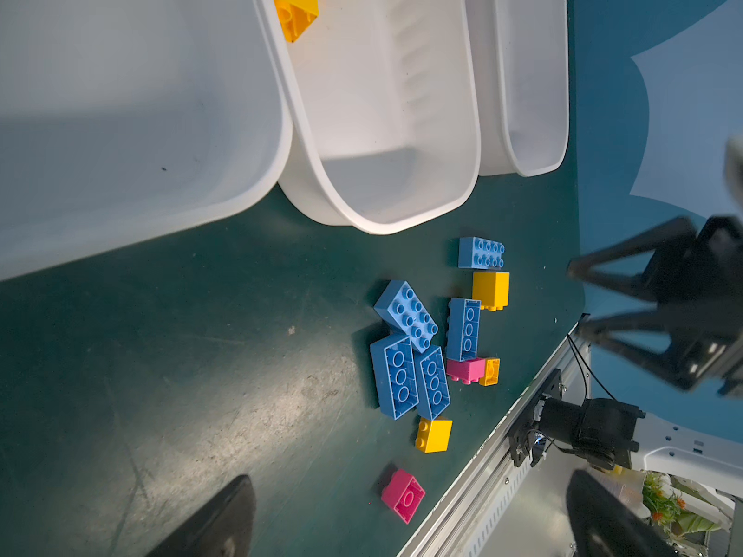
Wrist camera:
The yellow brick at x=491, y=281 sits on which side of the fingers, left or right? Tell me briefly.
Confirmed: right.
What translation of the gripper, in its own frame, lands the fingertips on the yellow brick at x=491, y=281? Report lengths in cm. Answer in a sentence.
The gripper should go 10.0 cm to the right, 5.9 cm down and 27.4 cm forward.
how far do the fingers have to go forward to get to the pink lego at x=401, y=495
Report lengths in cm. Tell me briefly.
12.8 cm or so.
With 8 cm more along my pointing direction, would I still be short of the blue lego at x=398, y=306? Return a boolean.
true
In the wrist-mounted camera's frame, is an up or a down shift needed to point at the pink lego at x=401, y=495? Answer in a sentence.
I'd say down.
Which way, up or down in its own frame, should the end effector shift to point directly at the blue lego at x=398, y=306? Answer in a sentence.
For pointing at the blue lego at x=398, y=306, the required vertical shift in the end effector's frame is down.
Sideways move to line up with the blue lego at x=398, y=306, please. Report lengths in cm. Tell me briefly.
Best guess: 0.7 cm to the left.
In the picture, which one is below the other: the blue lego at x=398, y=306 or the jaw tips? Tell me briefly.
In the picture, the jaw tips are below the blue lego at x=398, y=306.
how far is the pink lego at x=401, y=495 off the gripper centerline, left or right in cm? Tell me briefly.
Approximately 0.5 cm to the left.
